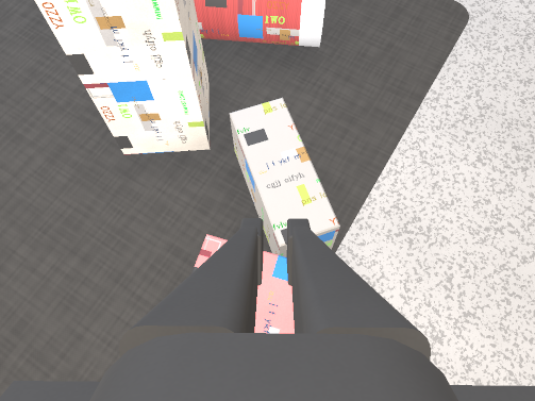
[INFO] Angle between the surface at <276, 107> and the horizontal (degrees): 0
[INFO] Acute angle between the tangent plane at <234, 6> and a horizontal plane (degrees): 65
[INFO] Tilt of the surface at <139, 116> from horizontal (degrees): 90
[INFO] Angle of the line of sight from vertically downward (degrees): 24
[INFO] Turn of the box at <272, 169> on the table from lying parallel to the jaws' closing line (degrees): 70
